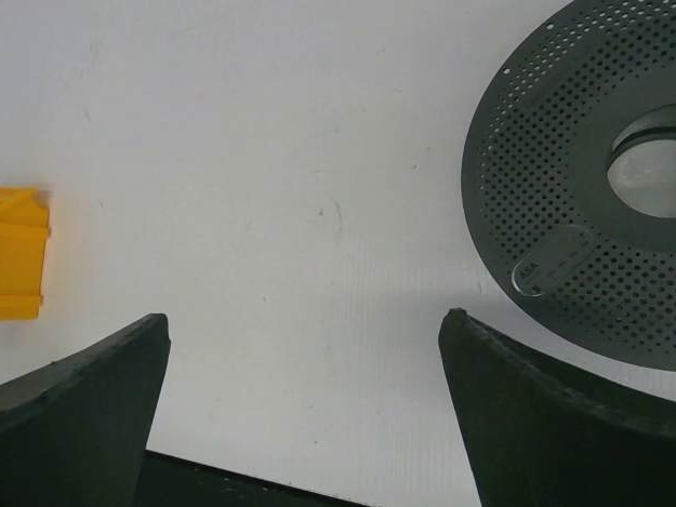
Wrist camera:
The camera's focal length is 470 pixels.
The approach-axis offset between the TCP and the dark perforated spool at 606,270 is 6.2cm.
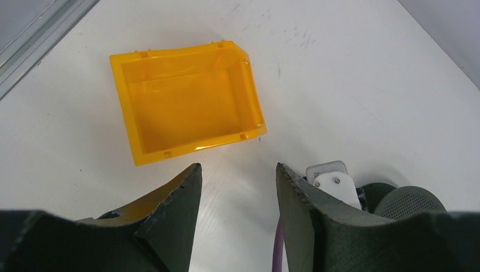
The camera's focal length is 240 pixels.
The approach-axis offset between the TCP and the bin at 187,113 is 17.7cm.
